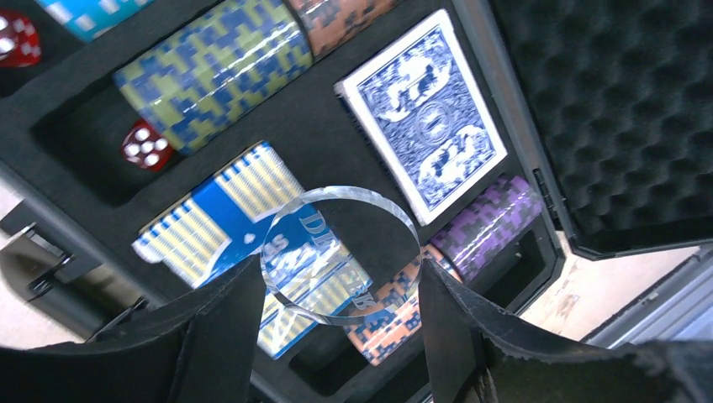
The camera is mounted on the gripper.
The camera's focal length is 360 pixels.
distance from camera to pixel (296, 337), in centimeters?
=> approx. 18.6 cm
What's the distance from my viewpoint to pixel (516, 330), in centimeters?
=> approx. 7.5 cm
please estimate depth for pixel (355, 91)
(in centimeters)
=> approx. 16.7 cm
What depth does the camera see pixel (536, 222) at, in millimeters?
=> approx. 246 mm
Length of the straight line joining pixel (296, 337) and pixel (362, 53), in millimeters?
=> approx. 145 mm
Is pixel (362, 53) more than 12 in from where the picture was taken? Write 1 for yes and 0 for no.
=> 0
